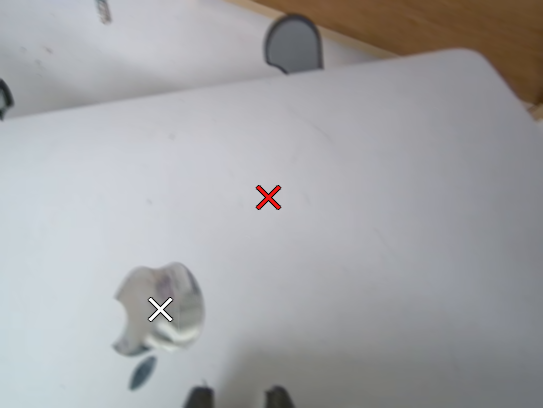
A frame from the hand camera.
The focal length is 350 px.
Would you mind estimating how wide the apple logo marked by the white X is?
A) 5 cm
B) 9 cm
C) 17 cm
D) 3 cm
D
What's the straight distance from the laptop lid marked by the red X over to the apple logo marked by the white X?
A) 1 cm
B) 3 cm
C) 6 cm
C
